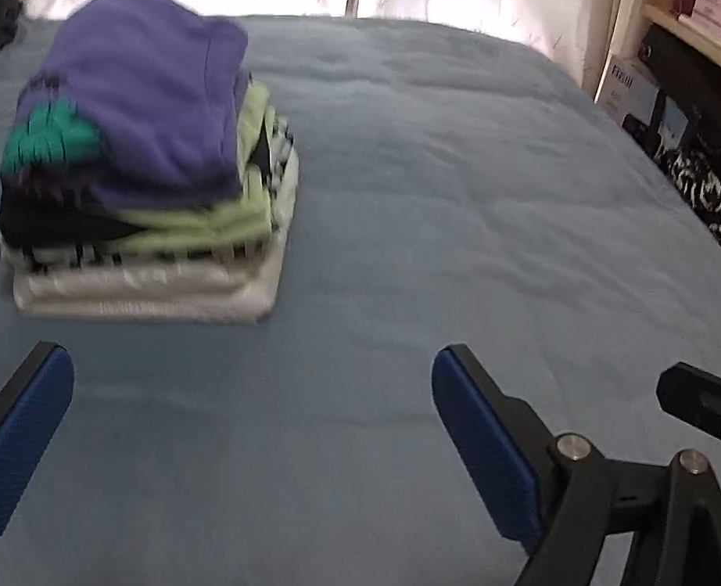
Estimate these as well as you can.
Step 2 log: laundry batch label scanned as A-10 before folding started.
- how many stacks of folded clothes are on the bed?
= just one
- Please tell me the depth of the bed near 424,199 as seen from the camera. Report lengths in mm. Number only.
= 817
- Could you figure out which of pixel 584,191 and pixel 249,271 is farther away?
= pixel 584,191
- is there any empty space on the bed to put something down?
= Yes, most of the bed is clear.
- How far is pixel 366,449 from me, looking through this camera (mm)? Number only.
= 508
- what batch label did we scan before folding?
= A-10
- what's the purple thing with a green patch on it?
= a folded piece of clothing
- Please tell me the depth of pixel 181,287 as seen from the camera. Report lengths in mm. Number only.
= 556
